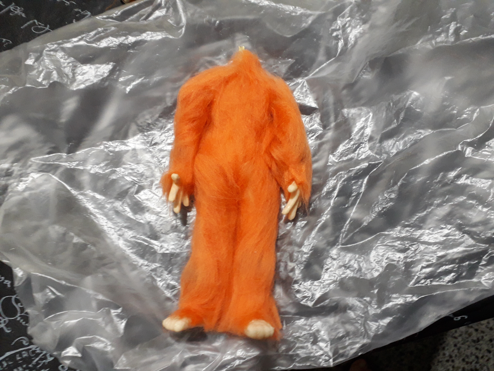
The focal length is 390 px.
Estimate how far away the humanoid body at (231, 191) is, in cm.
34.0
